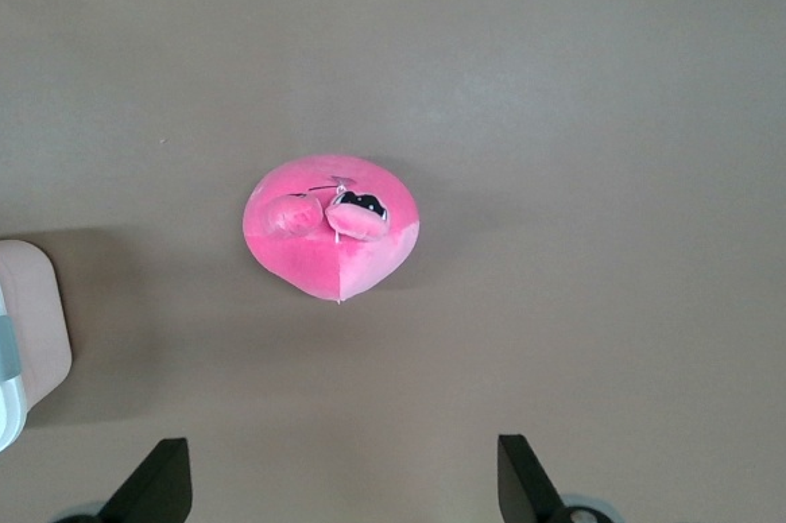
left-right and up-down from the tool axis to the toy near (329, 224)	left by 0.03 metres, up by 0.05 metres
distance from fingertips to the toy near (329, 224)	0.32 metres
